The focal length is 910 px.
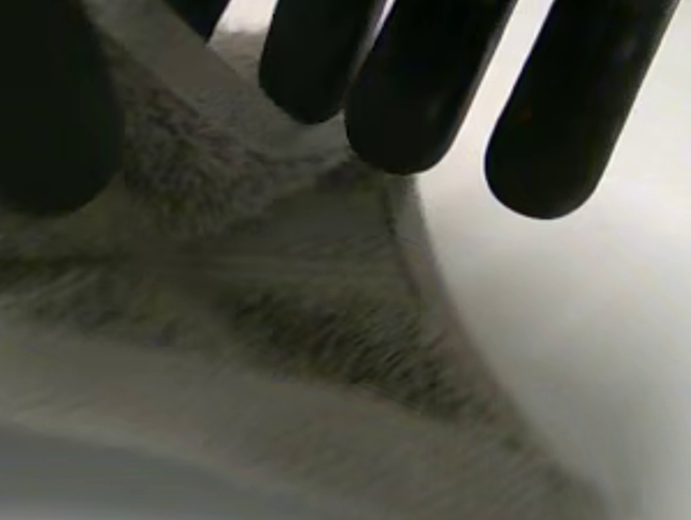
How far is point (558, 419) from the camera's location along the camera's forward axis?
0.18 metres

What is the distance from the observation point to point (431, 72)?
133 mm

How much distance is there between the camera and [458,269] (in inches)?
8.26

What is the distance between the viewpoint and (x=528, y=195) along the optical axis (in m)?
0.13

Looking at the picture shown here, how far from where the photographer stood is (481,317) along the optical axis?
0.20 meters

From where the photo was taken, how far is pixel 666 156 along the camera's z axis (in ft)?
0.93

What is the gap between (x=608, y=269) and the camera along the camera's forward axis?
0.727 feet

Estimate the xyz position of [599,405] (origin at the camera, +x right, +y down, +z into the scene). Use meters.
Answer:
(0.049, 0.028, 0.183)

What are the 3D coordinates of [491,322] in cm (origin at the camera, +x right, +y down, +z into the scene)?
(3.0, 1.3, 19.7)

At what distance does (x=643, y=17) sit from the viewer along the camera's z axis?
124 millimetres
